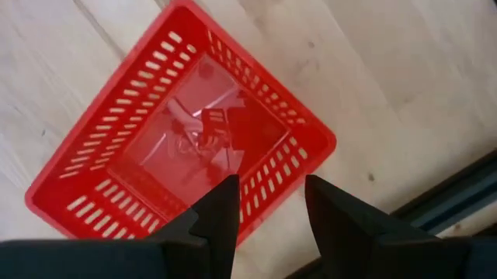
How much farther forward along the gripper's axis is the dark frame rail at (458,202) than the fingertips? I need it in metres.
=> 0.063 m
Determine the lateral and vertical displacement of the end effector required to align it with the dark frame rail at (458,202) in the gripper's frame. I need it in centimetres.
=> Right: 14.5 cm / down: 5.1 cm
